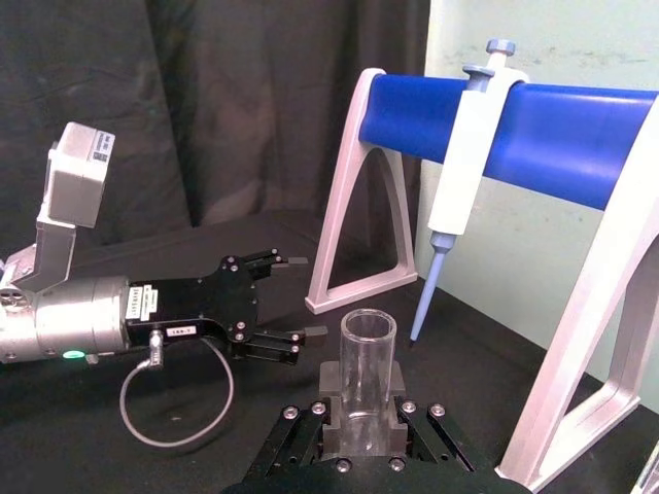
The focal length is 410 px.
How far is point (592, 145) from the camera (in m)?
0.246
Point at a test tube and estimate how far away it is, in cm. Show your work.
Pixel: (367, 328)
Opposite edges: (341, 381), (389, 383)
Size in pixels = √((389 − 341)² + (383 − 381)²) = 48 px
Actual size ≈ 1.7 cm
Depth = focal length × actual size / size in pixels = 410 × 1.7 / 48 = 14.5 cm
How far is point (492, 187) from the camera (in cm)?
77.2
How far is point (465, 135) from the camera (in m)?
0.283
